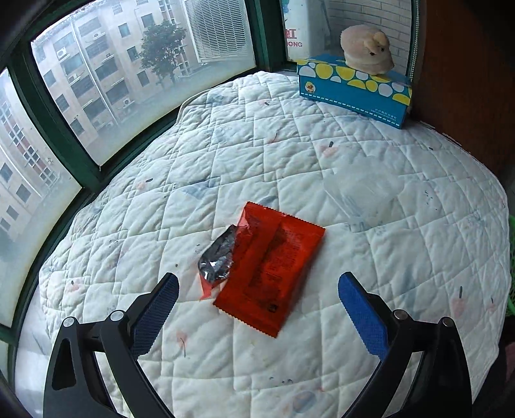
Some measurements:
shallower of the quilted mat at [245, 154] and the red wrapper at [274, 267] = The red wrapper.
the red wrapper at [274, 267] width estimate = 7.2 centimetres.
